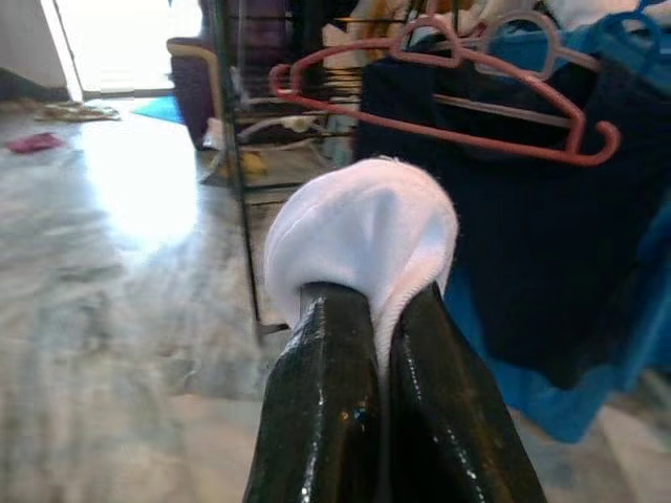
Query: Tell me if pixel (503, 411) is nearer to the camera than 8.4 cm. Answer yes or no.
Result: yes
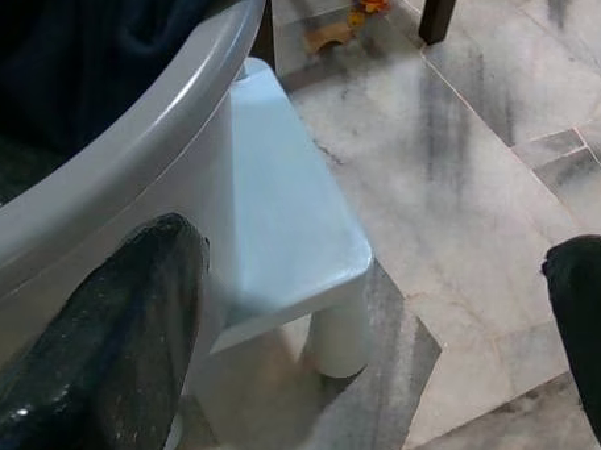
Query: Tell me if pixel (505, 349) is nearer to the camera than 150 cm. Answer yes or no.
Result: yes
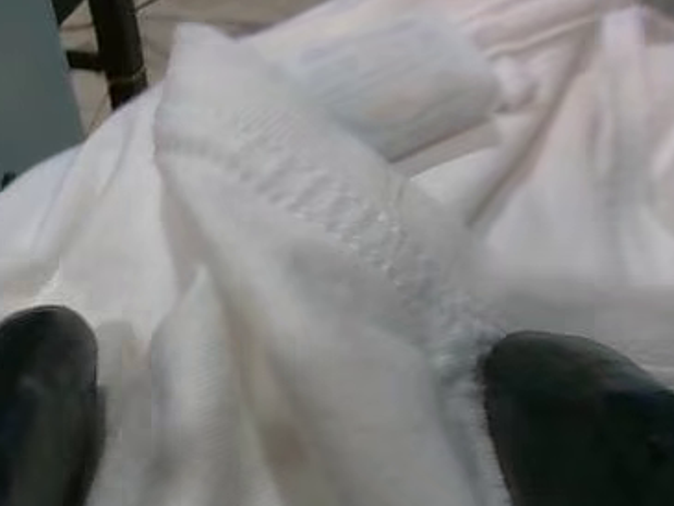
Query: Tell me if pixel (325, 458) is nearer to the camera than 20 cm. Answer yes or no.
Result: yes
